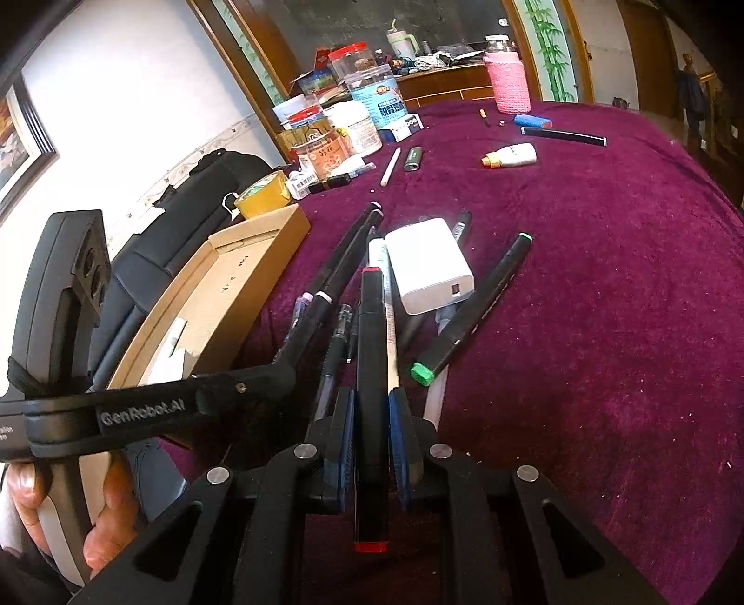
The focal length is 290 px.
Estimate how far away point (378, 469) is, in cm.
10.0
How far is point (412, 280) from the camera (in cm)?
17.2
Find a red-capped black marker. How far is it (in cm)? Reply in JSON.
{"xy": [372, 373], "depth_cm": 12.5}
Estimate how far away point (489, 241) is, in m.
0.221
